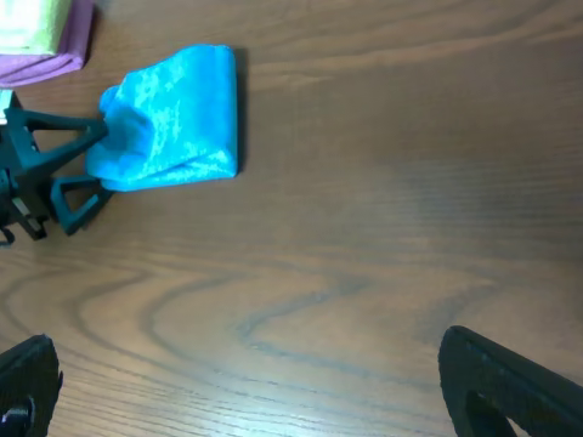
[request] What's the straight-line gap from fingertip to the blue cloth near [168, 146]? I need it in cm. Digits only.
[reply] 28.5
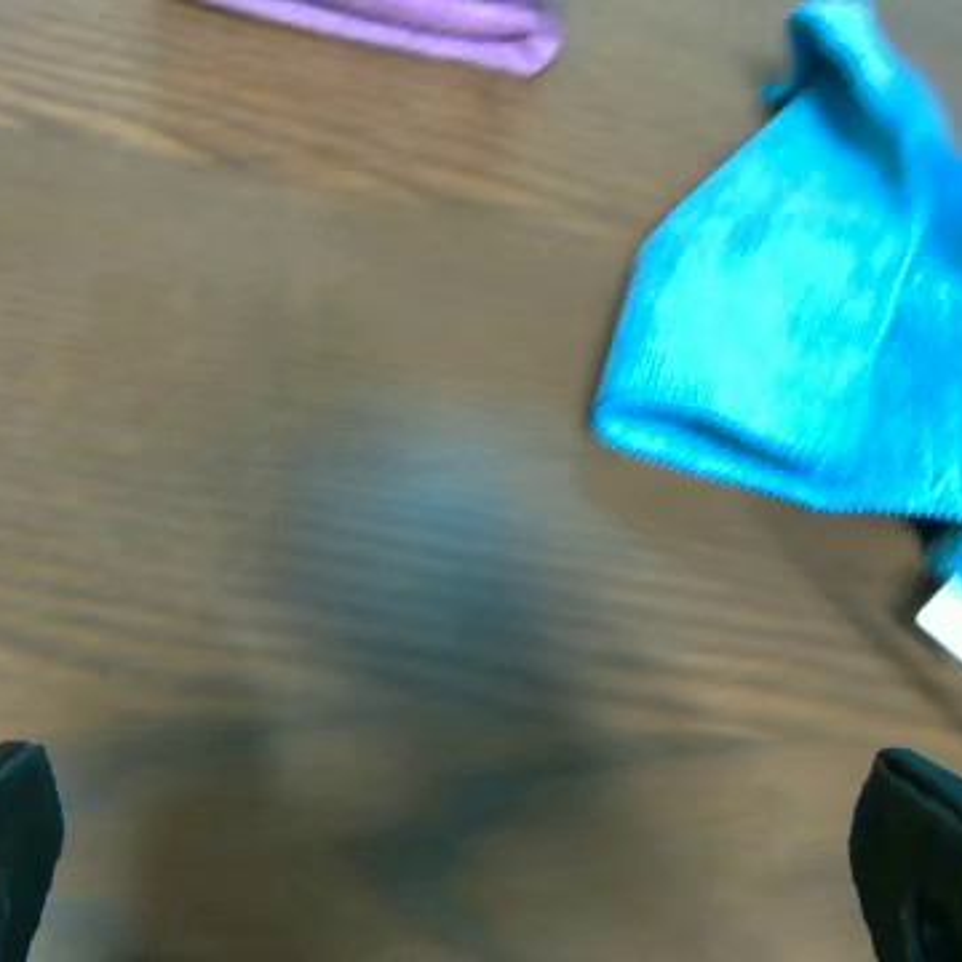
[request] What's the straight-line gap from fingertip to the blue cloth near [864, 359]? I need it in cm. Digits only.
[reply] 22.3
